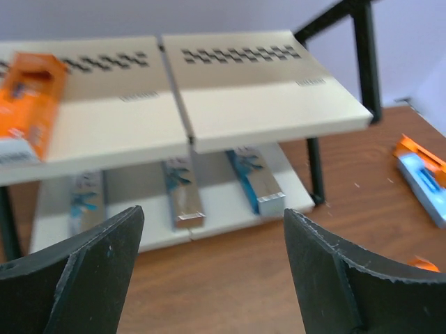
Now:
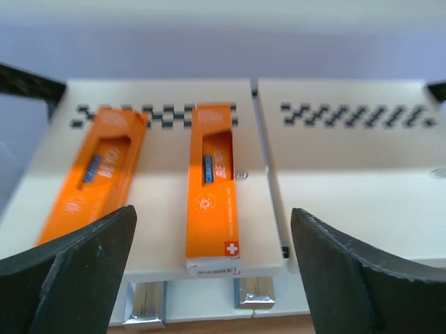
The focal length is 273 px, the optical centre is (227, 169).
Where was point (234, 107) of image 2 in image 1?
[143, 54]
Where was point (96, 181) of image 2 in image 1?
[23, 98]
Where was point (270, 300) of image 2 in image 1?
[200, 214]
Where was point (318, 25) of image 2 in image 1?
out of view
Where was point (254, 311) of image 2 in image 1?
[189, 230]
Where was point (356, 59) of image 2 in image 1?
[243, 20]
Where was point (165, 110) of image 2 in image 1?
[82, 60]
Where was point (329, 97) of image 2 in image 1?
[219, 44]
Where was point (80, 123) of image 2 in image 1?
[1, 73]
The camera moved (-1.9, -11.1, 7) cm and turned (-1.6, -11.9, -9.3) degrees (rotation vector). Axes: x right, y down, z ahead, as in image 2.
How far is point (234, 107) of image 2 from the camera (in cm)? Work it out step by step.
Same point in image 1: (143, 54)
Lens distortion: small
Corrected for the turn = (143, 54) rotated by (1.6, 11.9, 9.3) degrees = (221, 42)
Shift in y = 42 - 107 = -65 px
Pixels from centre = 42 - 169 = -127 px
Depth = (focal length * move down - pixels from centre * move ahead) / shift = (273 * (-11.1) - (-127) * 7) / (-65) = (-3030.3 - (-889)) / (-65) = -2141.3 / (-65) = 32.9 cm
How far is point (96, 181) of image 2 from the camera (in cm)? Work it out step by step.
Same point in image 1: (23, 98)
Lens distortion: small
Corrected for the turn = (23, 98) rotated by (1.6, 11.9, 9.3) degrees = (112, 74)
Shift in y = 74 - 181 = -107 px
Pixels from centre = 74 - 169 = -95 px
Depth = (focal length * move down - pixels from centre * move ahead) / shift = (273 * (-11.1) - (-95) * 7) / (-107) = (-3030.3 - (-665)) / (-107) = -2365.3 / (-107) = 22.1 cm
